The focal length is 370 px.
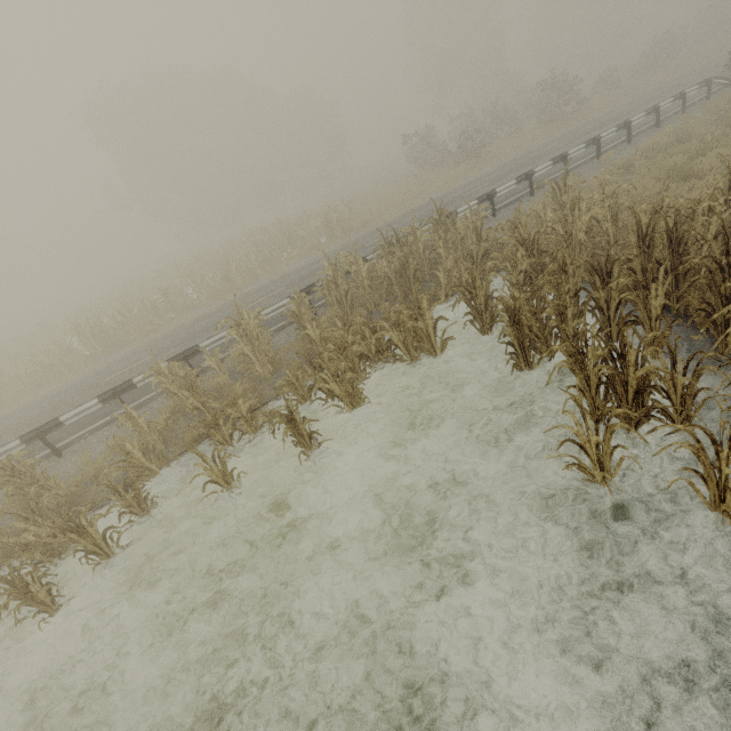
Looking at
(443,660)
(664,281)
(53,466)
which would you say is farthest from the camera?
(53,466)

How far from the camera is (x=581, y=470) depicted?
4457 mm

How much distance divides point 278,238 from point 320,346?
1821cm

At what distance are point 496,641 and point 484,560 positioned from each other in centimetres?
85

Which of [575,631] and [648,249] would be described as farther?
[648,249]

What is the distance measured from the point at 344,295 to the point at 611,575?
8012 mm

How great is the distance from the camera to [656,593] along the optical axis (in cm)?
358

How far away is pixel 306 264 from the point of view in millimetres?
17906

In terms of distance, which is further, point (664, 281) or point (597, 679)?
point (664, 281)

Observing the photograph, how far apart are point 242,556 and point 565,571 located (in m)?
4.78

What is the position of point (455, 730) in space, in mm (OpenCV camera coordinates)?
(843, 3432, 3438)

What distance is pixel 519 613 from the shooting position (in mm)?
3924

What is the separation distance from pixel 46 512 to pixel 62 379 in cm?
1270

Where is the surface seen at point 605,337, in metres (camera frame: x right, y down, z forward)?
(4.09, -0.48, 6.21)

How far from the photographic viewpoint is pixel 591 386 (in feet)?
15.9

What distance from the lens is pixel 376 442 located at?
7.12 m

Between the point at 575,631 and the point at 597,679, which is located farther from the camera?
the point at 575,631

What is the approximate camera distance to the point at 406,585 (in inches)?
185

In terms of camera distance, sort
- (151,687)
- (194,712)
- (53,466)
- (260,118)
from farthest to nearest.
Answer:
(260,118), (53,466), (151,687), (194,712)

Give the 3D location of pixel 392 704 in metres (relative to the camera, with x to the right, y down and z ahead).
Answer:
(0.28, 3.51, 3.79)

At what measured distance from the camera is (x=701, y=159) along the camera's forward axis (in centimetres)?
1082
